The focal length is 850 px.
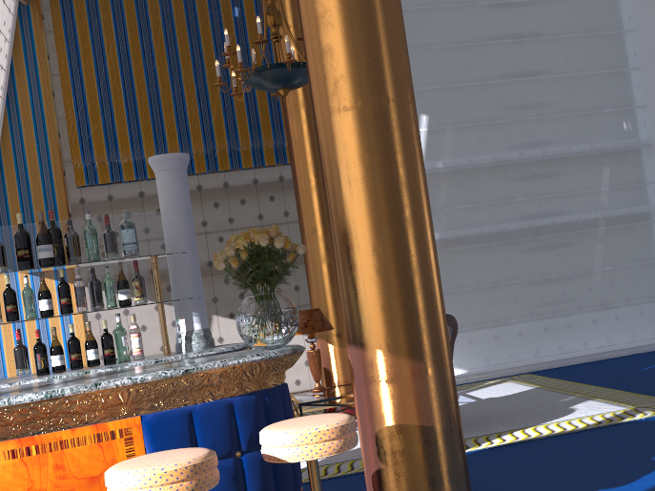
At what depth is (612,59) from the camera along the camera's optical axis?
10.8 metres

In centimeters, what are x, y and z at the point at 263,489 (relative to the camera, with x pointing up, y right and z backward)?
(-106, -28, -365)

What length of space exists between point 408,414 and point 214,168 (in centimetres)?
667

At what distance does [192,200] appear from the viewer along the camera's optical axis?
1004cm

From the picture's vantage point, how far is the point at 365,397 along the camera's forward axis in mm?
3908

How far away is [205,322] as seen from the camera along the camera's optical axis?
4.90 meters

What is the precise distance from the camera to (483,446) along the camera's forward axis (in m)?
6.09

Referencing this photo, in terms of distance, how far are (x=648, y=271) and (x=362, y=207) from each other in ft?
25.8

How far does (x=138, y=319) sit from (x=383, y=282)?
5.37 ft

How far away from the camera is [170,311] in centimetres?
485

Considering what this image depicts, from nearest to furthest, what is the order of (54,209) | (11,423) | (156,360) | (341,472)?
(11,423) < (156,360) < (341,472) < (54,209)

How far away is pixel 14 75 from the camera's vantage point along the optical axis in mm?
9837

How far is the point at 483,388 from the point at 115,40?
5.73 m

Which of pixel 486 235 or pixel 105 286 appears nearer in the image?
pixel 105 286

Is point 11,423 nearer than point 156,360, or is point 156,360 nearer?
point 11,423

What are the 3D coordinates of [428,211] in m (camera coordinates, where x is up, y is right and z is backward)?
(0.16, 0.48, -4.01)

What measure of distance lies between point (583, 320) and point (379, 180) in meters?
7.36

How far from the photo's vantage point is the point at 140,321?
4795 millimetres

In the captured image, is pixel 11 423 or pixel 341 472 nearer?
pixel 11 423

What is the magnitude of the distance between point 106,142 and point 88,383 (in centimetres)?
688

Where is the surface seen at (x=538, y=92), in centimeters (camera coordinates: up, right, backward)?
(194, 266, -1062)

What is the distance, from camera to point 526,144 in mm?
10539

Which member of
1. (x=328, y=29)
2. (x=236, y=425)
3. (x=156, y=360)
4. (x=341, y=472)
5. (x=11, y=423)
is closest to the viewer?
(x=11, y=423)
